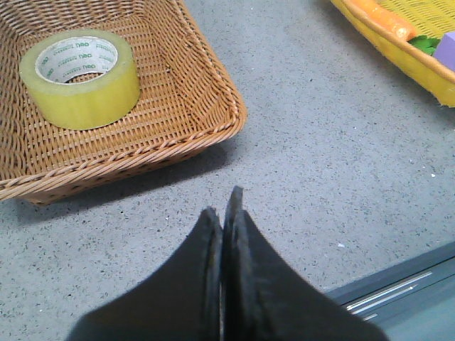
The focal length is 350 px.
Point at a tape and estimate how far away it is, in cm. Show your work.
Pixel: (94, 103)
Edge pixels: (29, 93), (135, 64)
Size in the image = √((135 - 29)² + (93 - 64)²) = 110 px
True size ≈ 10.5 cm
Distance from the camera = focal length × true size / size in the image = 350 × 10.5 / 110 = 33.4 cm
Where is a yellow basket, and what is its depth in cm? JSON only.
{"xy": [431, 15], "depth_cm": 55.3}
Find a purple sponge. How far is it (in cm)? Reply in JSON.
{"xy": [444, 53], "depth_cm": 40.6}
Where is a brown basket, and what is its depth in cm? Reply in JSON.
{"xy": [190, 108], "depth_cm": 39.0}
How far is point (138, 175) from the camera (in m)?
0.350
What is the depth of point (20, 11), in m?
0.460
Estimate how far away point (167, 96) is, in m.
0.406
